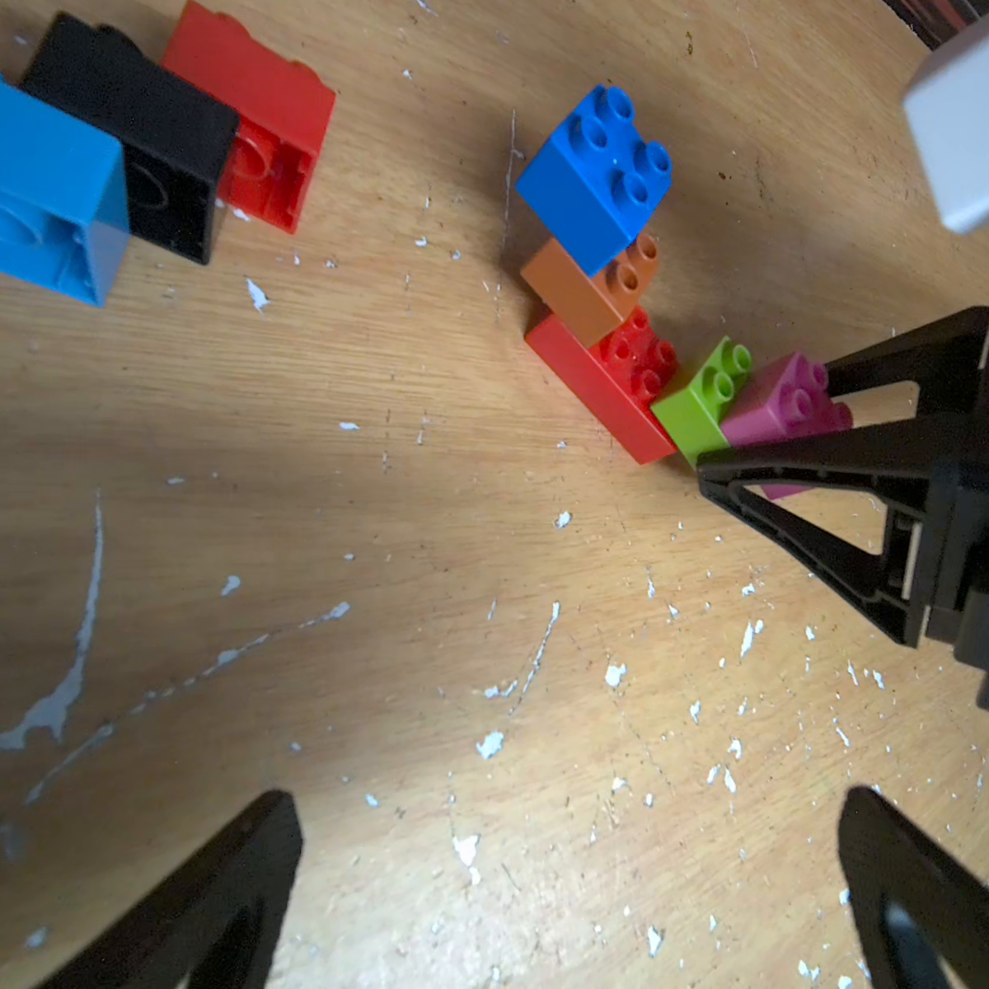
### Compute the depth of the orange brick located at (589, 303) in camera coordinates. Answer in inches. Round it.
Approx. 7 inches.

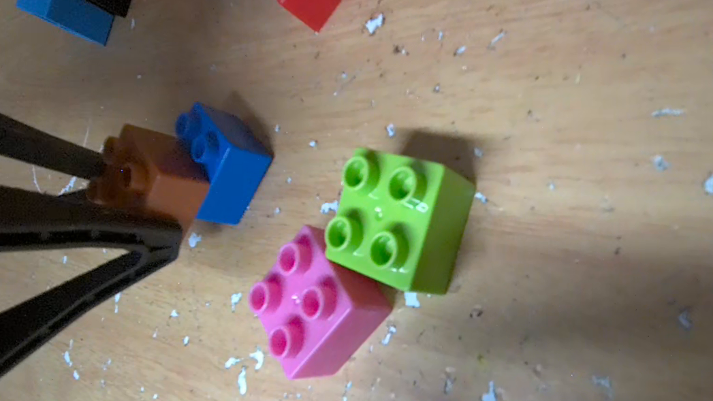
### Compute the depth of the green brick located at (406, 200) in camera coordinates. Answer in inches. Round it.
Approx. 4 inches.

